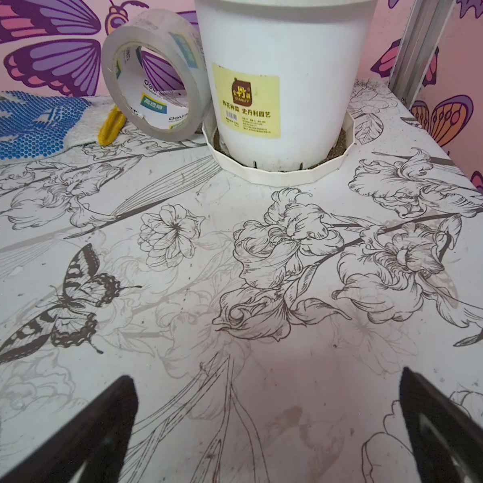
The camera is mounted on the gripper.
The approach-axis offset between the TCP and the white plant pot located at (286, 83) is 16.6 cm.
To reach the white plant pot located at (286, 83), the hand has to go right.
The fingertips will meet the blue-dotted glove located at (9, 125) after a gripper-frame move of 30.5 cm to the left, 5.5 cm up and 27.2 cm forward.
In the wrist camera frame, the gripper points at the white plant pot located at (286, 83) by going up.
